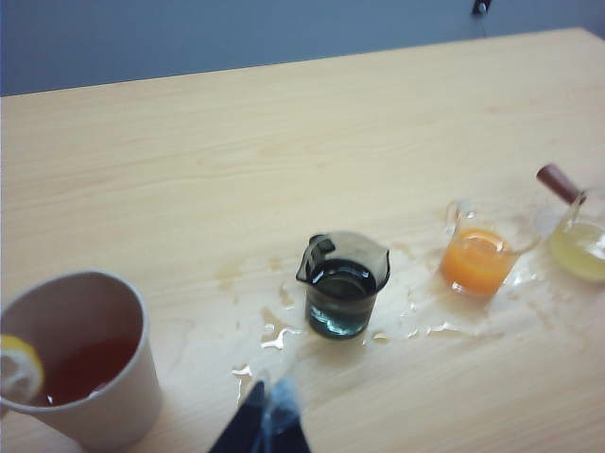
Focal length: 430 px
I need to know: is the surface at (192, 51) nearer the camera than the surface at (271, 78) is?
No
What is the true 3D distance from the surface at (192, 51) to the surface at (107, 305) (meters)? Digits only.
1.083
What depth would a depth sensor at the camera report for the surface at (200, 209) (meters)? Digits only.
0.399
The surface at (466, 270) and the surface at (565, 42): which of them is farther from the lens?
surface at (565, 42)
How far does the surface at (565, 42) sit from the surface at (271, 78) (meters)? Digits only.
0.515
